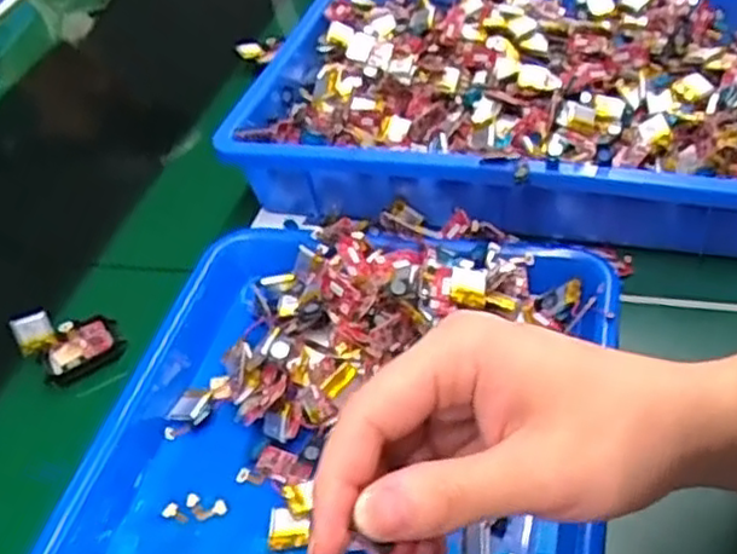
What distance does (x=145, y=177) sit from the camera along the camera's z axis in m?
1.377

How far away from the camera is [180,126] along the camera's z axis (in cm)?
138.4

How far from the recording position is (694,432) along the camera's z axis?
243 millimetres

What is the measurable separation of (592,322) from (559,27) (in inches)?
10.52

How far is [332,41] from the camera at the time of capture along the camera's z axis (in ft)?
1.965

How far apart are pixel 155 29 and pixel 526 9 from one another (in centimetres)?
88.6

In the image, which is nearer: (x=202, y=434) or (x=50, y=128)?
(x=202, y=434)

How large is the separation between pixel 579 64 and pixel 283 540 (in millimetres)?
365

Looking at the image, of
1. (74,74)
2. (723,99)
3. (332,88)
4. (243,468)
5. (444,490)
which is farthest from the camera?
(74,74)

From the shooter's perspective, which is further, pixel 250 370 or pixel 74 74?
pixel 74 74

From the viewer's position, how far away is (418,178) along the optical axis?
1.621ft

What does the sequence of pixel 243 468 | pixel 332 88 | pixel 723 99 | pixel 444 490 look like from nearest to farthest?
pixel 444 490 < pixel 243 468 < pixel 723 99 < pixel 332 88

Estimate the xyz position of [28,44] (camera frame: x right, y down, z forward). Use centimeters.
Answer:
(-53.5, -36.7, 137.0)

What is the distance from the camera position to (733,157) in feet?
1.411

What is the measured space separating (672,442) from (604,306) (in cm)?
17.8

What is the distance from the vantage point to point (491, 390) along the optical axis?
0.238 meters

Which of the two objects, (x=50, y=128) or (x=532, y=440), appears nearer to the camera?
(x=532, y=440)

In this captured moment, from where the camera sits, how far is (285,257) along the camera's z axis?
49.8 centimetres

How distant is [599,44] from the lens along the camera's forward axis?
0.535m

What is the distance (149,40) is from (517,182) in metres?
1.024

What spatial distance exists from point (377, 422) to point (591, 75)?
368 millimetres

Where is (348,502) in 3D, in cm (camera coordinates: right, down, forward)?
(-0.6, 6.6, 23.4)

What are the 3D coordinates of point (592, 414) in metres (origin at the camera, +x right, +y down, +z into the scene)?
(0.067, 0.041, 0.233)
